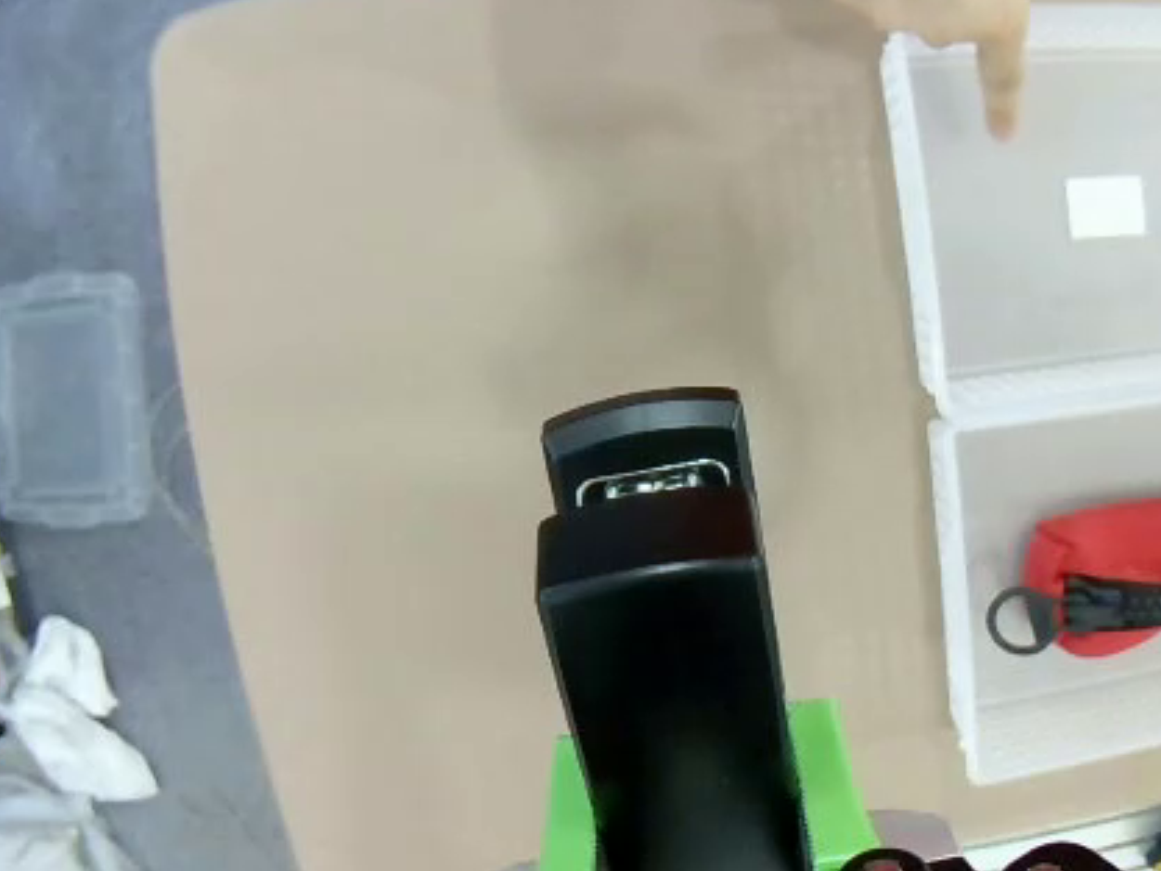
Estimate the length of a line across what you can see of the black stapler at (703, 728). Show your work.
Actual size ≈ 2.6 cm
Edge pixels: (575, 749), (786, 715)
Size in pixels = √((786 − 575)² + (749 − 715)²) = 214 px
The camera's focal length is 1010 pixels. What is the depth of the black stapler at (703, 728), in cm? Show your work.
Depth = focal length × actual size / size in pixels = 1010 × 2.6 / 214 = 12.3 cm
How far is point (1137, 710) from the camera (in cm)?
57.7
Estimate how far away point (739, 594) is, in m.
0.115
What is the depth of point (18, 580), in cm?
137.9
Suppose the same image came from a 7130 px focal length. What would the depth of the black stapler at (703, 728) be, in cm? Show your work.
Depth = focal length × actual size / size in pixels = 7130 × 2.6 / 214 = 86.6 cm
